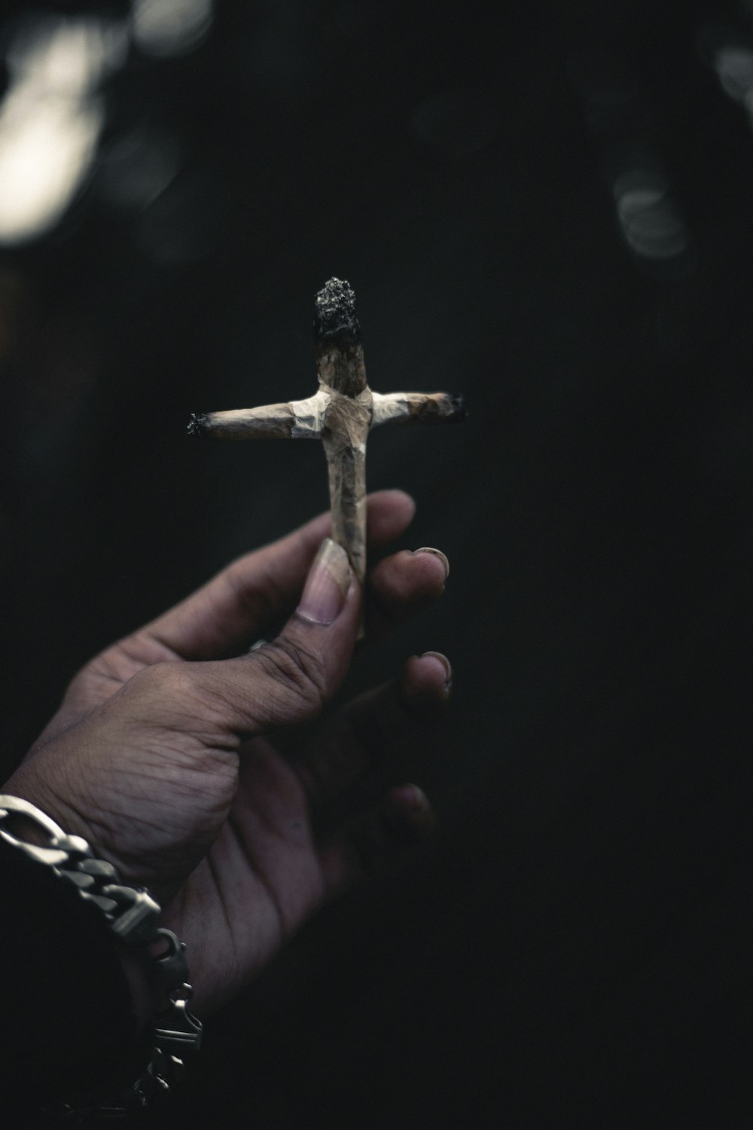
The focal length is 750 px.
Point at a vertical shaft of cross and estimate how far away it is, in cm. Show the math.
Location: (338, 417)
Opposite edges: (331, 282), (361, 634)
Apparent size = √((361 − 331)² + (634 − 282)²) = 353 px
Actual size ≈ 10.0 cm
Distance = focal length × actual size ÷ apparent size = 750 × 10.0 ÷ 353 = 21.2 cm
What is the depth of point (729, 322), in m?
0.30
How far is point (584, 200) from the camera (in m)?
0.31
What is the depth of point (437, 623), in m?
0.32
